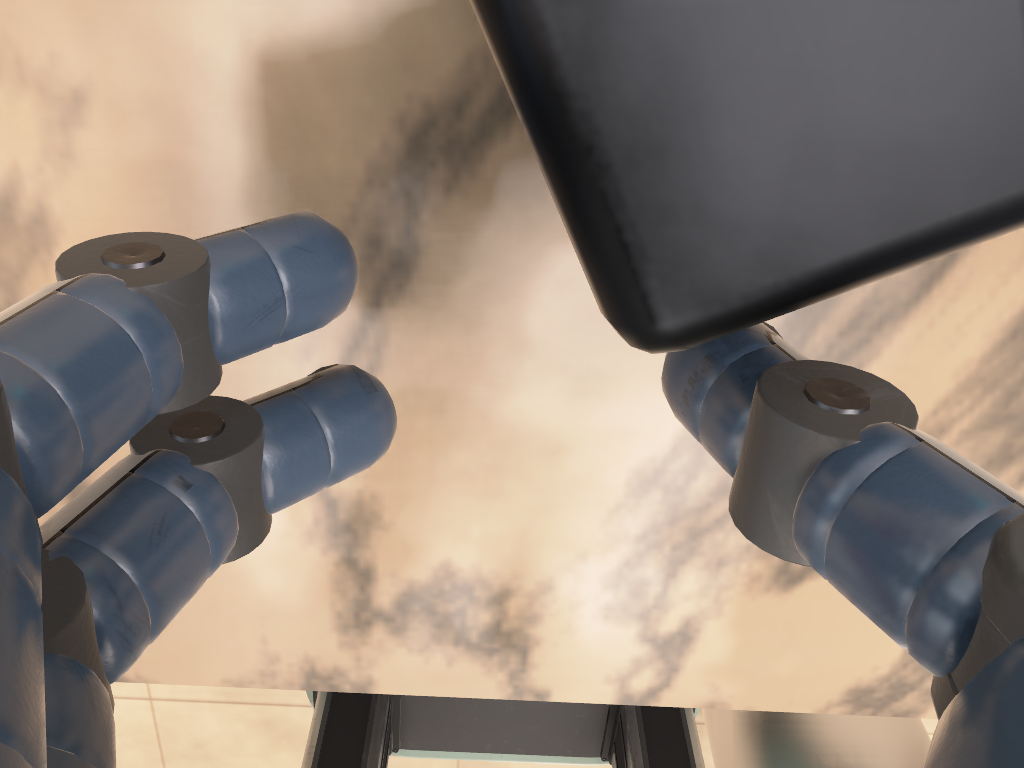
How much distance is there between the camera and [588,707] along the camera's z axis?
3.528 ft

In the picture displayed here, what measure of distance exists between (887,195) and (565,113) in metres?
0.03

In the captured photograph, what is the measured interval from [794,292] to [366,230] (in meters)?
0.08

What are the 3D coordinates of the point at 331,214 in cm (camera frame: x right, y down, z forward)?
(-2.9, -2.7, 14.3)

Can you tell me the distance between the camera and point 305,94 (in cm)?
13.3

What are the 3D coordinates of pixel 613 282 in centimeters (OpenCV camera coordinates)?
(1.0, -1.0, 9.1)

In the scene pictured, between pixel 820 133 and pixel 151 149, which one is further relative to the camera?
pixel 151 149

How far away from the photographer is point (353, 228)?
0.14m

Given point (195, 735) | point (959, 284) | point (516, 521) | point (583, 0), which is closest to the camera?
point (583, 0)

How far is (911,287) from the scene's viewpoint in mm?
150

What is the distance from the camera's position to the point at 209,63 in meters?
0.13

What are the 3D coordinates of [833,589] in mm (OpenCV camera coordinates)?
(66, 42, 184)

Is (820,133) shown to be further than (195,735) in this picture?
No

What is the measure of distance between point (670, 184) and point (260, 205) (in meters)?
0.08

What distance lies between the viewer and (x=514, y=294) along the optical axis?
0.15m

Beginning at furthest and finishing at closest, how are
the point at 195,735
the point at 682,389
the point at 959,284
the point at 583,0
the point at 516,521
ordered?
the point at 195,735
the point at 516,521
the point at 959,284
the point at 682,389
the point at 583,0

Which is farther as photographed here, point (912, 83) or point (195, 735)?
point (195, 735)

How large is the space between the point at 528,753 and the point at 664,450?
1052 mm

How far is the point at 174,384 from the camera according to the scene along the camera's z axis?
9.8 centimetres

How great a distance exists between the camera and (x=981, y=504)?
88 millimetres

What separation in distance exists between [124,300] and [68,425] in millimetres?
17

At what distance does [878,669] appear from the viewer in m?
0.20

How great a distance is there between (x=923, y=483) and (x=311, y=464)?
7.4 centimetres
